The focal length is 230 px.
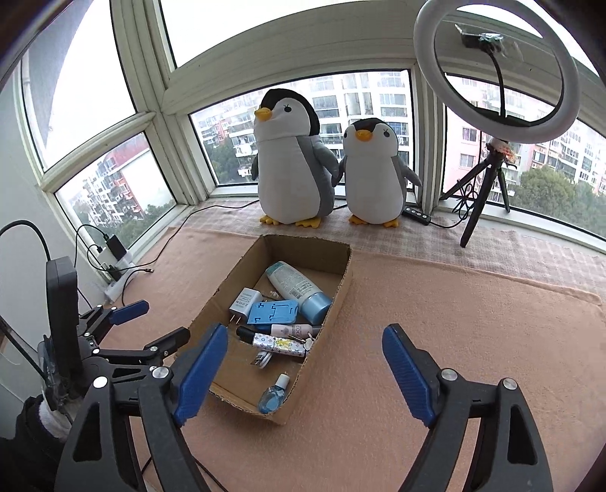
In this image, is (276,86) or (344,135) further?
(276,86)

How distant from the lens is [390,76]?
12.97 inches

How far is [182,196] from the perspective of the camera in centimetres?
71.4

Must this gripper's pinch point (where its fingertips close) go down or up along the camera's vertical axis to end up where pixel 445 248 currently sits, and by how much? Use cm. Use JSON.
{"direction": "up", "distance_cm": 6.4}

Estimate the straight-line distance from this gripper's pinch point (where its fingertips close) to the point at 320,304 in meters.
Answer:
0.178

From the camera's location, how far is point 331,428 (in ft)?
0.717

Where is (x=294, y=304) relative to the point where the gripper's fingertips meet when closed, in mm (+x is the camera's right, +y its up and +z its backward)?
(-14, -20, -184)

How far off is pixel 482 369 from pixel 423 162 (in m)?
0.391

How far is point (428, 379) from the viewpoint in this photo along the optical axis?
68 mm

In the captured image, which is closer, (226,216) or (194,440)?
(194,440)

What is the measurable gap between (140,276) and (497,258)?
830 mm

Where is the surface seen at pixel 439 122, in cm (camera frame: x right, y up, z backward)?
(25.3, 26.2, -32.2)

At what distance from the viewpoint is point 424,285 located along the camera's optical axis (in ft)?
1.092

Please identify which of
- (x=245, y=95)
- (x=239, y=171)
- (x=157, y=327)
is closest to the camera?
(x=157, y=327)

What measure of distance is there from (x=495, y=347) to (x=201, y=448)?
421 millimetres

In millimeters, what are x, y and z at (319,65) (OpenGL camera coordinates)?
(31, 386, -334)

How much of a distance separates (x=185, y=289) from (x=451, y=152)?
63.4 cm

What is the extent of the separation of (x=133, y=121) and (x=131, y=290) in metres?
0.488

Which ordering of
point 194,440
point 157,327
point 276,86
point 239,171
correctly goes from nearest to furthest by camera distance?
1. point 194,440
2. point 157,327
3. point 276,86
4. point 239,171

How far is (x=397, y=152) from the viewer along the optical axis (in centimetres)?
36.9

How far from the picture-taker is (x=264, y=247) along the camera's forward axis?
1.340 ft

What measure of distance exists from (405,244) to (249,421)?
15.27 inches

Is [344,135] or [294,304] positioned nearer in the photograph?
[294,304]

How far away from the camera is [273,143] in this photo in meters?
0.415

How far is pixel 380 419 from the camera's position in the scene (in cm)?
21.3

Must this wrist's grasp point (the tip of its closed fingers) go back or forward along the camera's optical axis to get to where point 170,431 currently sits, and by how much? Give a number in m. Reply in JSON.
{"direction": "back", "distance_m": 0.084}

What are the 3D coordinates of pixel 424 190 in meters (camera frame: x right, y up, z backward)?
(0.254, 0.152, -0.432)
